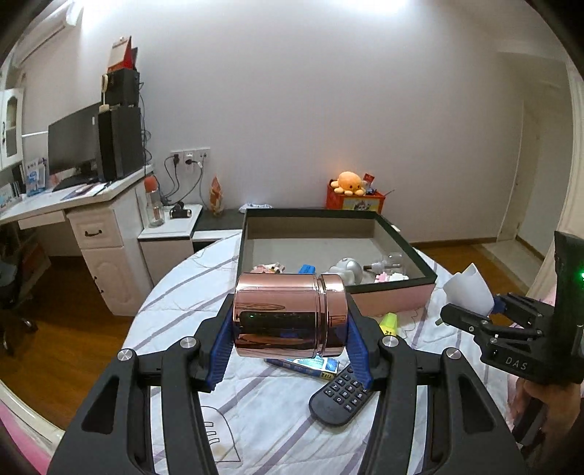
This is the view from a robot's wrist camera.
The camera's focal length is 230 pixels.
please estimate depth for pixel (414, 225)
172.5 cm
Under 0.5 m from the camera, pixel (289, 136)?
No
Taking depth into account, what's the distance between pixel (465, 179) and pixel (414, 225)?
77.1 cm
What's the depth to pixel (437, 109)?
123.3 cm
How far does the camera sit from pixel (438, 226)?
178.7 cm
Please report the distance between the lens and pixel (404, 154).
139.2 cm
